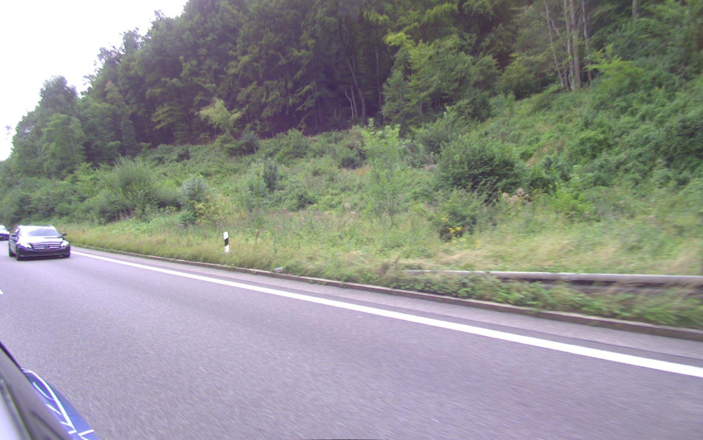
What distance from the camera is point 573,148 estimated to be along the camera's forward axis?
1119 inches

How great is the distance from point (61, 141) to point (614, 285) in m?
82.9

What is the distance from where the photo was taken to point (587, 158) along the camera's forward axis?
26.3m

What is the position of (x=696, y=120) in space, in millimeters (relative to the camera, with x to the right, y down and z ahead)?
(19513, -5295, 20359)

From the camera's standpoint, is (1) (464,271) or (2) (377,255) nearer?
(1) (464,271)

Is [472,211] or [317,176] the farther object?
[317,176]

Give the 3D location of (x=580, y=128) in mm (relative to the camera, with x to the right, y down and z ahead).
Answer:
(19269, -7167, 30017)

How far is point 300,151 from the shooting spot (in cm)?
6241

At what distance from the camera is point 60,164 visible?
68.2m

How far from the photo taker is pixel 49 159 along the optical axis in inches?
2701

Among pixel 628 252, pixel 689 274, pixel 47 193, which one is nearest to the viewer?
pixel 689 274

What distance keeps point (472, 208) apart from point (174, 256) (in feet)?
36.8

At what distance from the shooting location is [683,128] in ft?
68.1

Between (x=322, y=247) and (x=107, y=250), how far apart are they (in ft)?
48.5

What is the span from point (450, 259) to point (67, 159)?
8021 centimetres

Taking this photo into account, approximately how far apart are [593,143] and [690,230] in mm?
21667

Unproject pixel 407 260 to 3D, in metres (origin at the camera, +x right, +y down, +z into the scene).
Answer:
(1.50, 1.00, 8.90)

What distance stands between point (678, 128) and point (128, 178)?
1879 inches

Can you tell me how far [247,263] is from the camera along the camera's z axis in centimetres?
1088

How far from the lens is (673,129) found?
20.5 metres

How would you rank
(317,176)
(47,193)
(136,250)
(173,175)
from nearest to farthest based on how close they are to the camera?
(136,250) < (317,176) < (47,193) < (173,175)

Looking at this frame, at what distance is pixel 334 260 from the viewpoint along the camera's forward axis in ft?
30.3

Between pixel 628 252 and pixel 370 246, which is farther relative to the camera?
pixel 370 246
